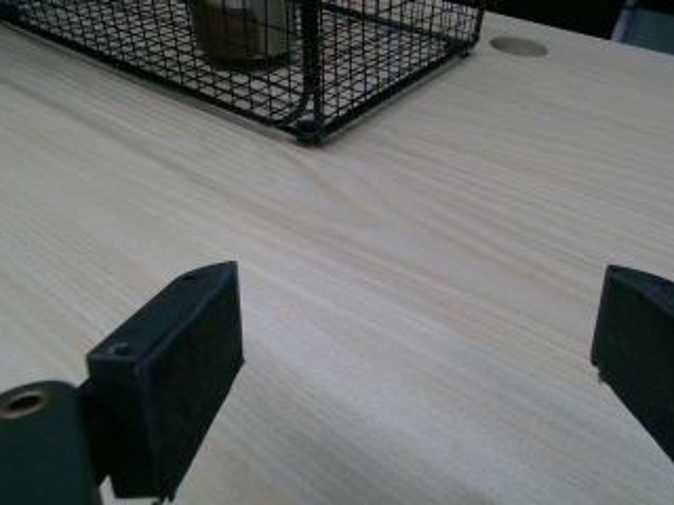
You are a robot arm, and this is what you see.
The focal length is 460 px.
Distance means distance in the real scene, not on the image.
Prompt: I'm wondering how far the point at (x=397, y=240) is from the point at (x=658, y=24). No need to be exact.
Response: about 205 centimeters

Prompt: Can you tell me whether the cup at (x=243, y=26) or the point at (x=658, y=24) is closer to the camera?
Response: the cup at (x=243, y=26)

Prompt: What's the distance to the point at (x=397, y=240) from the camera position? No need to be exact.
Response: about 19 centimeters

